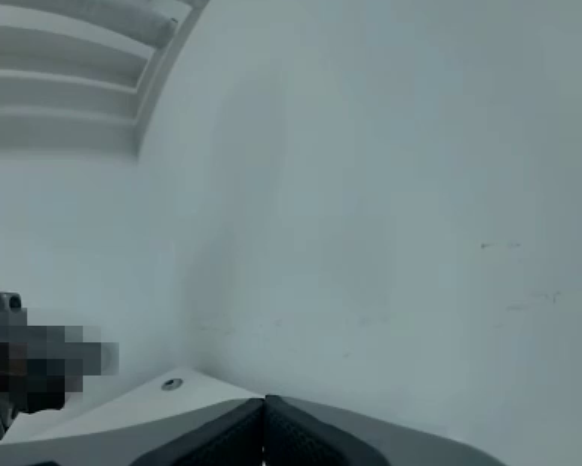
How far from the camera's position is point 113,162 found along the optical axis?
2.537 feet

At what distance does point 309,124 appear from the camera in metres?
0.477

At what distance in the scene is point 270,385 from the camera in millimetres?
521

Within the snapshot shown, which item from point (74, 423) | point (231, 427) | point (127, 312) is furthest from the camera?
point (127, 312)

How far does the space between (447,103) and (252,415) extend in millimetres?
499

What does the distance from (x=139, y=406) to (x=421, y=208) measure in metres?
0.786

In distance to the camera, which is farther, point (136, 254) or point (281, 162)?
point (136, 254)

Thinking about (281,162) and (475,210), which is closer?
(475,210)

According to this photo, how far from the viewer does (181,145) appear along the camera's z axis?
0.693 metres

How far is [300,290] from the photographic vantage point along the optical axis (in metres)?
0.488

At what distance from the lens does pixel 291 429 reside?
0.206 ft

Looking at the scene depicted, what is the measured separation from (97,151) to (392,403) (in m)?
1.237

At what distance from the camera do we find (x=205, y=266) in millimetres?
640

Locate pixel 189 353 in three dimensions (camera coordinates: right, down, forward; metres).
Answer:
(-0.371, 0.429, 0.699)

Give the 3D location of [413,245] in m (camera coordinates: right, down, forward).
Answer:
(0.214, 0.015, 0.379)

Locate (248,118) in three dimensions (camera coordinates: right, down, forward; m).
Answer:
(-0.102, -0.289, 0.556)

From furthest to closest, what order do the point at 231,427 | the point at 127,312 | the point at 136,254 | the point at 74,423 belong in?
1. the point at 136,254
2. the point at 127,312
3. the point at 74,423
4. the point at 231,427

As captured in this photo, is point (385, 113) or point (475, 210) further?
point (385, 113)

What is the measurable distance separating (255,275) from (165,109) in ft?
2.322

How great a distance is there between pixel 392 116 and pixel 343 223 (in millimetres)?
219

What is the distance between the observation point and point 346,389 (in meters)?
0.421

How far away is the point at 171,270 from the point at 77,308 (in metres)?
0.363

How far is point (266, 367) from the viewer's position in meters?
0.531
